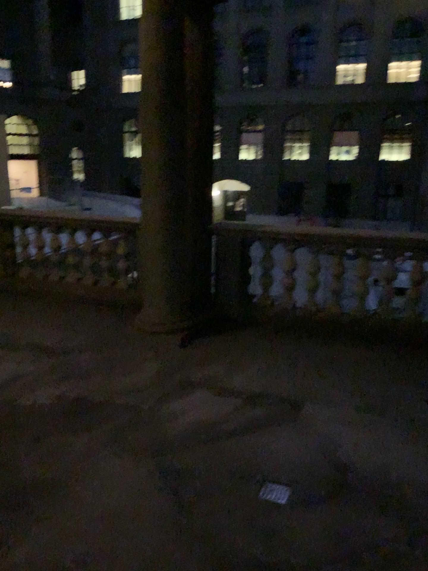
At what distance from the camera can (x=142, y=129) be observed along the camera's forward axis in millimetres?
3924

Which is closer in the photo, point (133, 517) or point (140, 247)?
point (133, 517)

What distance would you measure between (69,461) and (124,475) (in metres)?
0.34

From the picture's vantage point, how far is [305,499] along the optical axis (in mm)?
2332

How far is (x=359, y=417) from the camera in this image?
3086 mm

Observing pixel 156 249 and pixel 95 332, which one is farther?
pixel 95 332

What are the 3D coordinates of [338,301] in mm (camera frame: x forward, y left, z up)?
(4520, -1201, -209)

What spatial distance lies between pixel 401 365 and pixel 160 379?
1943 mm

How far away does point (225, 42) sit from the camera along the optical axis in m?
4.43

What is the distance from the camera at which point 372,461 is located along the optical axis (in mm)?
2639

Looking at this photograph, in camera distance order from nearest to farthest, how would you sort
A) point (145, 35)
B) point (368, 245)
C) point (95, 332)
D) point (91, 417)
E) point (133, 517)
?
point (133, 517)
point (91, 417)
point (145, 35)
point (368, 245)
point (95, 332)

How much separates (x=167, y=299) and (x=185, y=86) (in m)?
1.81

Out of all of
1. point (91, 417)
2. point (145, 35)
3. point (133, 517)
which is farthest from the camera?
point (145, 35)

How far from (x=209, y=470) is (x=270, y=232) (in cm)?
249

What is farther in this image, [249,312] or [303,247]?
[249,312]

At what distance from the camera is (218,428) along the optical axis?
9.69ft

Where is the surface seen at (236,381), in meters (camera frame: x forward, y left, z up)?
(3.59, -0.18, -0.77)

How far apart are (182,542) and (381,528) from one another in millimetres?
896

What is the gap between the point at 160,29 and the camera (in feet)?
12.4

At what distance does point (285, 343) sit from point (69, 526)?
2.61m

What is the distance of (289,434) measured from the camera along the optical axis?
2895 millimetres

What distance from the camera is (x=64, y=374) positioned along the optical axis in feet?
11.9

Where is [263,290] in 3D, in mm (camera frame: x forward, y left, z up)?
(4707, -497, -107)
